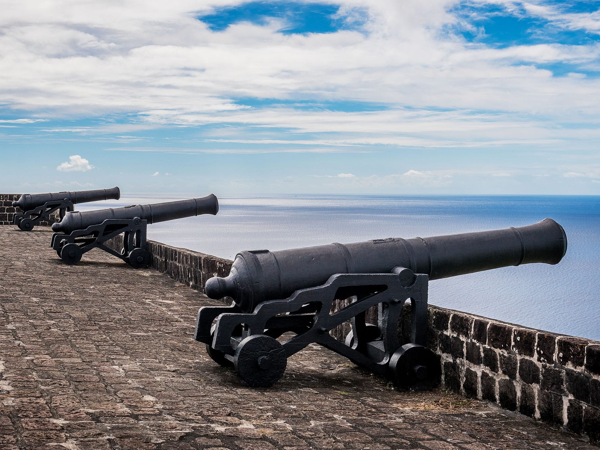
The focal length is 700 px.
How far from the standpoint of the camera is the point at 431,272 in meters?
5.84

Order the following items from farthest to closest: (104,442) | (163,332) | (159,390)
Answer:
1. (163,332)
2. (159,390)
3. (104,442)

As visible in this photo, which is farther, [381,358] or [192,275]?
[192,275]

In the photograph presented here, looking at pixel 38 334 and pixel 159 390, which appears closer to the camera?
pixel 159 390

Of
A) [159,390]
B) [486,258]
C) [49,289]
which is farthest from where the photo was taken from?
[49,289]

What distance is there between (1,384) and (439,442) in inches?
115

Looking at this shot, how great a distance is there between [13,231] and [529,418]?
20151 millimetres

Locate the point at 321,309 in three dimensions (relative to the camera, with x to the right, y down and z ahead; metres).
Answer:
(0.16, 0.63, 5.26)

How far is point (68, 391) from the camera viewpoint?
469 cm

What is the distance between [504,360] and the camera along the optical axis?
4.84 meters

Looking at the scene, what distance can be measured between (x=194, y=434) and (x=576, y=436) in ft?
7.52

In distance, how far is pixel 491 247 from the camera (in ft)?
20.0

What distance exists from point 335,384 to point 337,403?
0.59 meters

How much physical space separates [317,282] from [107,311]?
3.92 meters

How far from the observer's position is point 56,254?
49.7 feet

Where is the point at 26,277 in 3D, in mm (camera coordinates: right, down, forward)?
(-4241, 823, 10966)

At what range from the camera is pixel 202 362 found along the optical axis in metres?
5.99

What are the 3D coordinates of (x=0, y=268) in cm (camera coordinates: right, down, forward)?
(-506, 74, 1195)

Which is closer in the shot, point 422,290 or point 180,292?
point 422,290

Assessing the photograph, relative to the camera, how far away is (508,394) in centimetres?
481

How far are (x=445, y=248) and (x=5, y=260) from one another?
33.1ft

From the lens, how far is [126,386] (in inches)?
194

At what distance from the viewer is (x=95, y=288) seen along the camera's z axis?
10.4 metres
